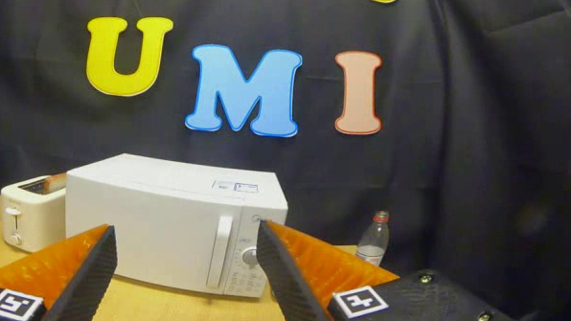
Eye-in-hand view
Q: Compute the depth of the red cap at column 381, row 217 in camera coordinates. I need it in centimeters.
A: 60.1cm
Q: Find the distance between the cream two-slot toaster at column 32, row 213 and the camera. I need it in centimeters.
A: 47.0cm
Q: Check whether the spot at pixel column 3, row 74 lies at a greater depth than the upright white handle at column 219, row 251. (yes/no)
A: yes
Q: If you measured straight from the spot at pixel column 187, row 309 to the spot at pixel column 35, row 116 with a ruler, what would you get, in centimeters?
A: 91.5cm
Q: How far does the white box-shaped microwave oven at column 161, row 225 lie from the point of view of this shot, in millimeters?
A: 499mm
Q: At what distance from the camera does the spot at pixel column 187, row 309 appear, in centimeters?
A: 49.7cm
